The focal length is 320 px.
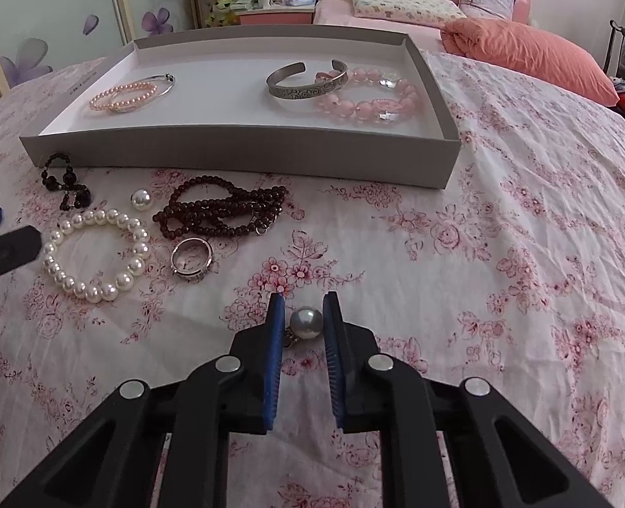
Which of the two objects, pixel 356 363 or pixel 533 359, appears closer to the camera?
pixel 356 363

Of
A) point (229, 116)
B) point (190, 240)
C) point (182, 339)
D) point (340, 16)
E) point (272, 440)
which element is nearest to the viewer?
point (272, 440)

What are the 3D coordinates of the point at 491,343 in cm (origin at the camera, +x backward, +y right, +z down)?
(-12.1, 7.9, 4.1)

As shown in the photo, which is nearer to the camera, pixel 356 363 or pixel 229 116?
pixel 356 363

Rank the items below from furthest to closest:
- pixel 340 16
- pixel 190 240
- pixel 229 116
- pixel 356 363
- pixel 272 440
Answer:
1. pixel 340 16
2. pixel 229 116
3. pixel 190 240
4. pixel 272 440
5. pixel 356 363

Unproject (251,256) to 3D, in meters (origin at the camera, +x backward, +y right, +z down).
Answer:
(-0.147, -0.029, 0.001)

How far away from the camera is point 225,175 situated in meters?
0.176

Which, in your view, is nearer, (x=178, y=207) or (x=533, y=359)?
(x=533, y=359)

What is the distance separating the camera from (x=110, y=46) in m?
1.007

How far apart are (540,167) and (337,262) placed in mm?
184

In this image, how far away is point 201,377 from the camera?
0.069 m

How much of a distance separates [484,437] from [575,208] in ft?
0.676

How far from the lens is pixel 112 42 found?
1.012 m

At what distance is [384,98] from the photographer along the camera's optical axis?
0.225 meters

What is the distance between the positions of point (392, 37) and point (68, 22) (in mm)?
1325

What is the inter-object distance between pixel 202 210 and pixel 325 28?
0.812 ft

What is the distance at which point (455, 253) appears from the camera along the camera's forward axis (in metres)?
0.148

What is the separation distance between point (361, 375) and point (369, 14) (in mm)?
1763

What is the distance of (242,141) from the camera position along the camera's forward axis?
15.6 cm

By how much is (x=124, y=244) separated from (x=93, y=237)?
2.5 centimetres

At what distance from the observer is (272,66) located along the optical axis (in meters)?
0.263

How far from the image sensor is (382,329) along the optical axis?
0.127m

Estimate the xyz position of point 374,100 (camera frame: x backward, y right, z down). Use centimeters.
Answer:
(-20.9, 4.7, -11.1)
